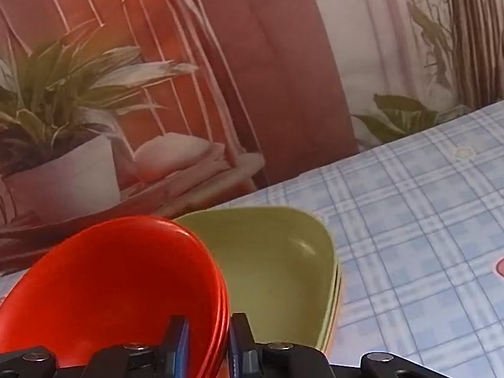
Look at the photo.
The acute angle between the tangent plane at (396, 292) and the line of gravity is 90 degrees.
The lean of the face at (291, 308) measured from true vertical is 69 degrees.
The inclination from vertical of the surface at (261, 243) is 41 degrees.
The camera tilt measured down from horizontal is 33 degrees.
